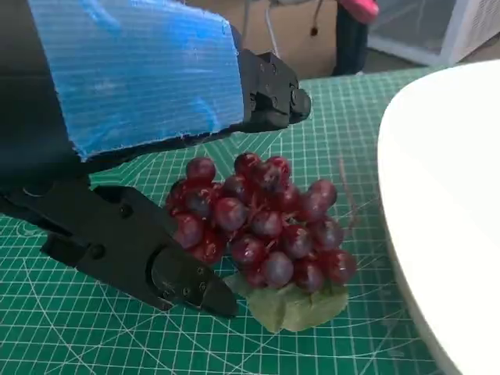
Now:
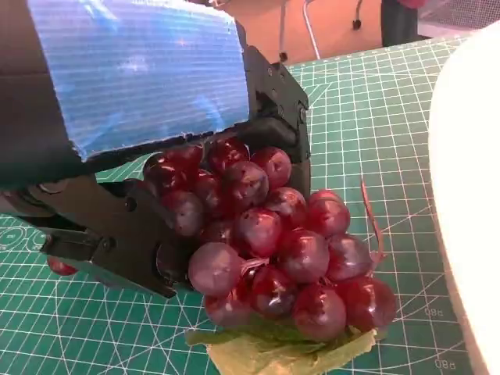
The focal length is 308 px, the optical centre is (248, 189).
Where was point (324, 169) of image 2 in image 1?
[304, 170]
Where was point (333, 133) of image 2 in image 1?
[308, 144]
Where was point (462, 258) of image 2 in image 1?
[393, 221]
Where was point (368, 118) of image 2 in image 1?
[334, 133]
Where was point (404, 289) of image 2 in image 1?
[360, 251]
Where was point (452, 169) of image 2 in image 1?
[389, 175]
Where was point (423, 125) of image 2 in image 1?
[373, 140]
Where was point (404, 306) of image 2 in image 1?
[361, 261]
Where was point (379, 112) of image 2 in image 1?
[342, 129]
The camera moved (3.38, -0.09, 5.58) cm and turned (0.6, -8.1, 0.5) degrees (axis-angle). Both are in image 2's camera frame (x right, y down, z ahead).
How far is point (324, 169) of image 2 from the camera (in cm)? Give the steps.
Match in image 1: (304, 170)
Lens distortion: small
Without the rotation = (304, 170) rotated by (-0.6, 8.1, -0.5) degrees = (350, 172)
Shift in x = 350 - 324 = 26 px
Pixels from centre = 350 - 248 = 102 px
Depth = (focal length * move right - pixels from centre * move ahead) / shift = (308 * 3.38 - 102 * 5.58) / 26 = (1041.04 - 569.16) / 26 = 471.88 / 26 = 18.1 cm
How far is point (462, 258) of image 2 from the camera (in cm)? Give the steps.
Match in image 1: (393, 221)
Lens distortion: small
Without the rotation = (393, 221) rotated by (-0.6, 8.1, -0.5) degrees = (451, 225)
Shift in y = 225 - 258 = -33 px
Pixels from centre = 225 - 189 = 36 px
Depth = (focal length * move down - pixels from centre * move ahead) / shift = (308 * (-0.09) - 36 * 5.58) / (-33) = (-27.72 - 200.88) / (-33) = -228.6 / (-33) = 6.9 cm
